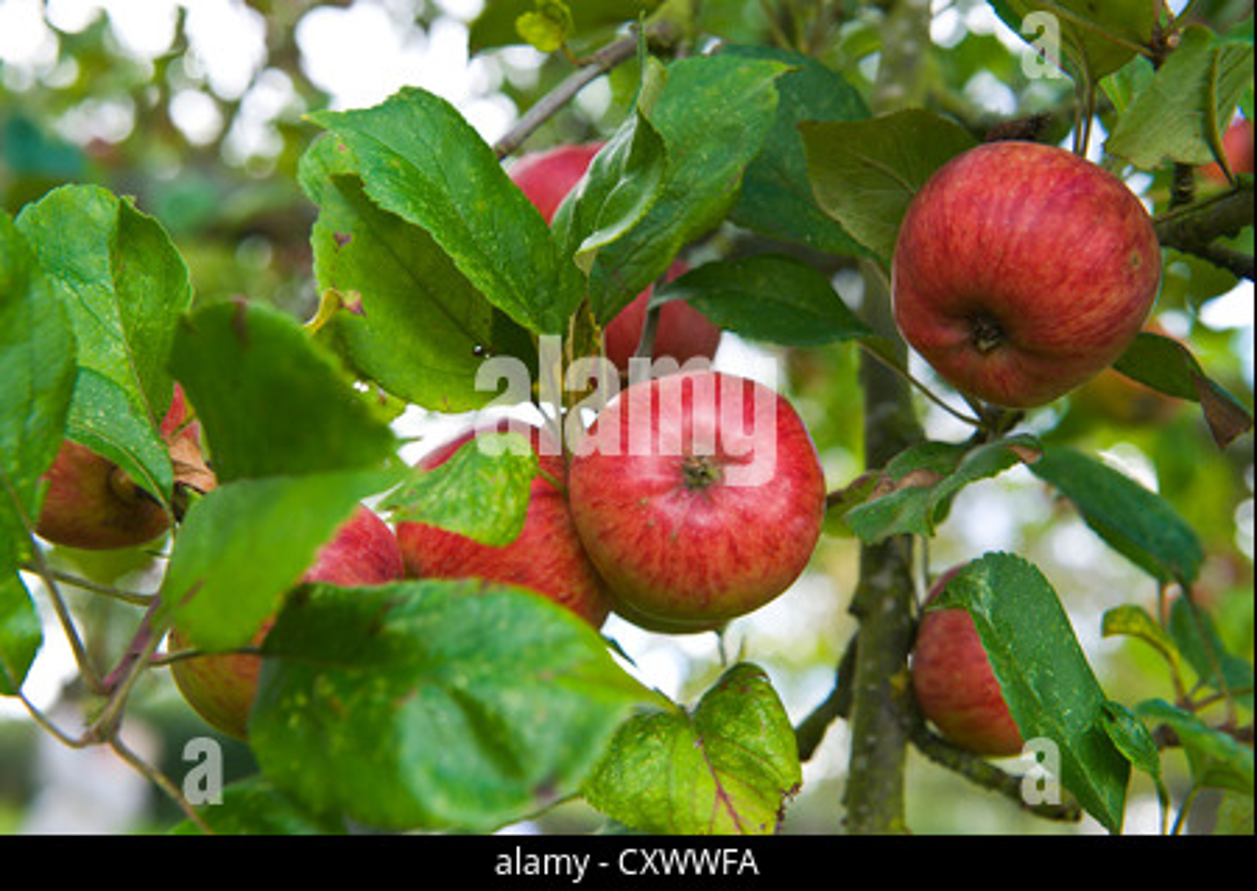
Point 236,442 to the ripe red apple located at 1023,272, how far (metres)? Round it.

0.23 metres

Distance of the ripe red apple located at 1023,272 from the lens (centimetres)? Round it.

52 centimetres

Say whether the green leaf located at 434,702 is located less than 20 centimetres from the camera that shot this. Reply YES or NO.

NO

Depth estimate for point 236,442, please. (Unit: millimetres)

413 millimetres

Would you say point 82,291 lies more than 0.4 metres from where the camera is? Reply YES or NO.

YES

